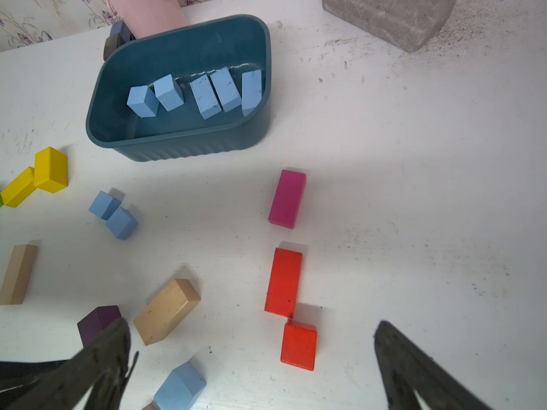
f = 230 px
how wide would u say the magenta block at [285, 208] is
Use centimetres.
3.0 cm
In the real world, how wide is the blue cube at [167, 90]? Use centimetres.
3.7 cm
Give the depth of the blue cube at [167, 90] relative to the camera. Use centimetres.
33.8 cm
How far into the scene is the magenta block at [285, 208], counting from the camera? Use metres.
0.262 m
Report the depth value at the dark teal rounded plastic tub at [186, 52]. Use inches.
13.6 in
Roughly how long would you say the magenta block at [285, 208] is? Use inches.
2.4 in
